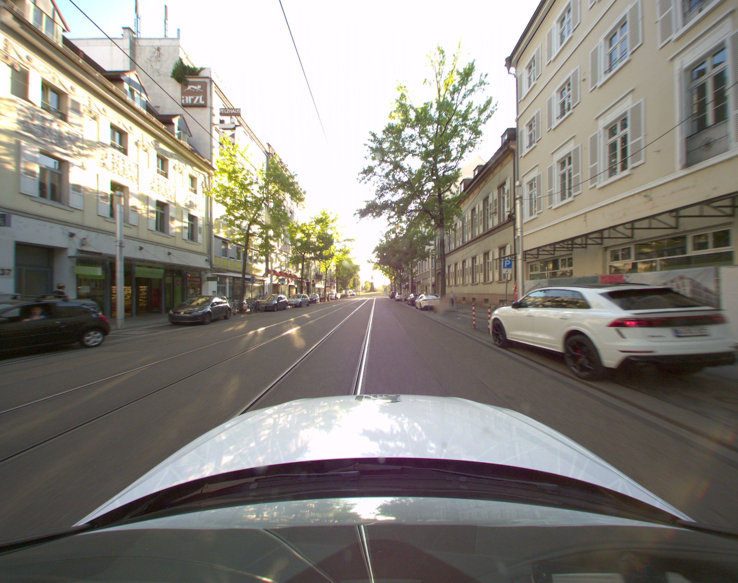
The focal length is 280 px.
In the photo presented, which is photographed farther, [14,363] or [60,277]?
[60,277]

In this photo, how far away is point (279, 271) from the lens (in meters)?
39.9

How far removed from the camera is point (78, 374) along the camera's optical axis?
5.27m

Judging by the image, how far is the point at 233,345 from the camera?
8087 mm

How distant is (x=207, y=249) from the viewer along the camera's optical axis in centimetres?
2277

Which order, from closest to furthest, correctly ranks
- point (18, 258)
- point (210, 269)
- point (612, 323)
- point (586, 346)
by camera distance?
point (612, 323) → point (586, 346) → point (18, 258) → point (210, 269)

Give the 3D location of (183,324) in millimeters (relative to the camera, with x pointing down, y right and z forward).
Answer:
(1733, -9556, 13866)

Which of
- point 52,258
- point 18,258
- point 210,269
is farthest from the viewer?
point 210,269

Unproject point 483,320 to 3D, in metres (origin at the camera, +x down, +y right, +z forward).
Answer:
(1.54, 5.59, 14.12)

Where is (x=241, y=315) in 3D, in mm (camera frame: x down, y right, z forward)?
(1775, -9322, 19358)

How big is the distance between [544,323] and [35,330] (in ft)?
41.3

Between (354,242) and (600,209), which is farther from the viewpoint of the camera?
(354,242)

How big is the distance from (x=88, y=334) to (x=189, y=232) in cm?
1528

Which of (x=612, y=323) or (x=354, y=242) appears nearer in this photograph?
(x=612, y=323)

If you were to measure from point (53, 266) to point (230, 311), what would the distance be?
773 centimetres

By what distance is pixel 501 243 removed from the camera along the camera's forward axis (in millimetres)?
19918

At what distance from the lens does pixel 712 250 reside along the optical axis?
7.56 m

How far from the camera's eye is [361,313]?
777 inches

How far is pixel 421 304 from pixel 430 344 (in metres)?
15.3

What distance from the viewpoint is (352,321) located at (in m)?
14.3

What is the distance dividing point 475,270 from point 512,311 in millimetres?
19753

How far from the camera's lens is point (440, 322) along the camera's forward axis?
1404 cm

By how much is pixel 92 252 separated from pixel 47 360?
9760 mm
